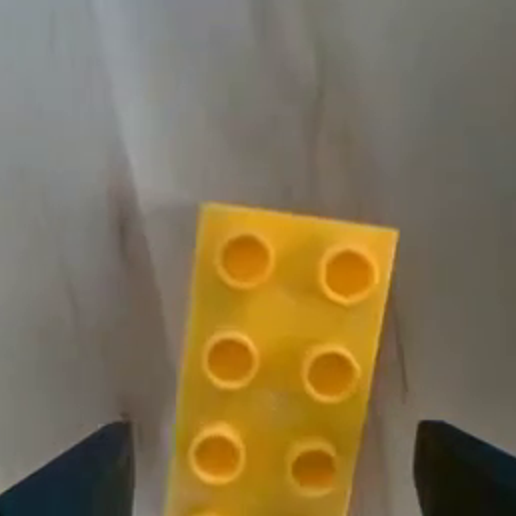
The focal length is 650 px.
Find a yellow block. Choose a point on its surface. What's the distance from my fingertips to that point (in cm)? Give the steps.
Where the fingertips would meet: at (282, 448), depth: about 10.9 cm
Yellow block: at (291, 285), depth: about 10.2 cm
Forward = object depth - fingertip depth = 10.2 - 10.9 = -0.7 cm
Right of the fingertips: about 0.1 cm
Down from the fingertips: about -2.7 cm
Total distance = sqrt(forward^2 + right^2 + down^2) = sqrt((-0.7)^2 + 0.1^2 + (-2.7)^2) = 2.8 cm
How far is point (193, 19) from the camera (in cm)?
11.5
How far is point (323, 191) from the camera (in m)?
0.12
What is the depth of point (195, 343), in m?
0.10
